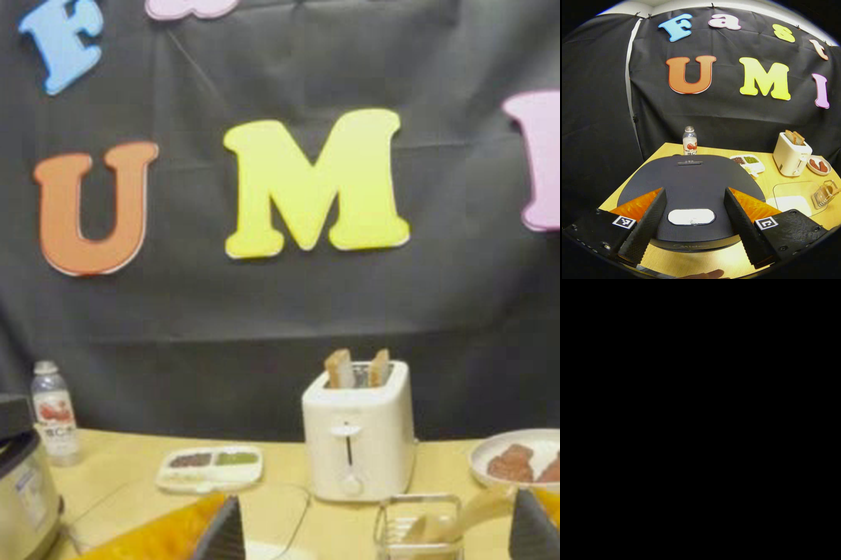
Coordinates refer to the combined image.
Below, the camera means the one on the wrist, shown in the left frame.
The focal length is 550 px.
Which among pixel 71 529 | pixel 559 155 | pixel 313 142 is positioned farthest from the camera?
pixel 313 142

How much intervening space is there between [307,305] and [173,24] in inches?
29.79

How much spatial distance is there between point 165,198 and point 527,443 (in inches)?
32.78

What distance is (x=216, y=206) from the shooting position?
3.449ft

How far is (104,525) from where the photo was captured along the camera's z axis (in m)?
0.582

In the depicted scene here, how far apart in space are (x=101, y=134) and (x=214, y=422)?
71.3 centimetres

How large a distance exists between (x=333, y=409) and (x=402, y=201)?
1.656ft

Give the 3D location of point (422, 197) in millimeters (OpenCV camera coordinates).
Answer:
(256, -171, 944)

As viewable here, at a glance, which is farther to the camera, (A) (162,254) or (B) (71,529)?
(A) (162,254)

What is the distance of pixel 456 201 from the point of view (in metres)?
0.923

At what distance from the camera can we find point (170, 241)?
106.4 centimetres

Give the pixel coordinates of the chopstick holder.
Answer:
[417,552]

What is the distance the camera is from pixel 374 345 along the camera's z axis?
3.139 feet

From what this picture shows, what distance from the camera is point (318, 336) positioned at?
38.82 inches

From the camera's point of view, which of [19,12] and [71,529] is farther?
[19,12]

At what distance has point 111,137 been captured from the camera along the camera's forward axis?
1.070m

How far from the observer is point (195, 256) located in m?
1.055

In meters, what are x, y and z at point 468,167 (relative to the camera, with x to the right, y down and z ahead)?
(0.337, -0.236, 0.920)
